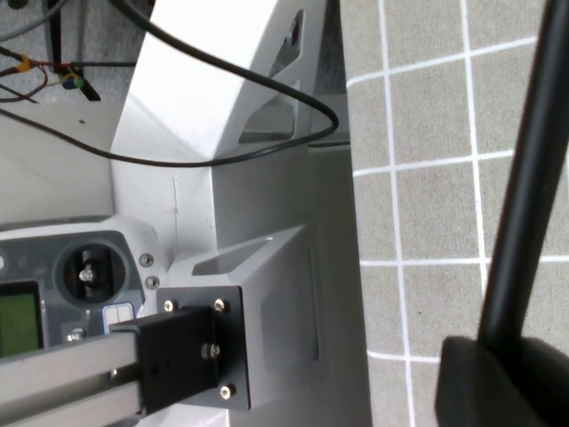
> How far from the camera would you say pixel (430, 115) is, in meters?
0.26 meters.
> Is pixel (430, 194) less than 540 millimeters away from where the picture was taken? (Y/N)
Y.
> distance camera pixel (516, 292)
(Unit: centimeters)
10 centimeters.
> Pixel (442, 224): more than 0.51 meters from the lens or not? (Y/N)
N.
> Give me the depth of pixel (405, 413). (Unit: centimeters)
26 centimeters.
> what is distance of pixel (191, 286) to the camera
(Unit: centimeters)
33 centimeters.
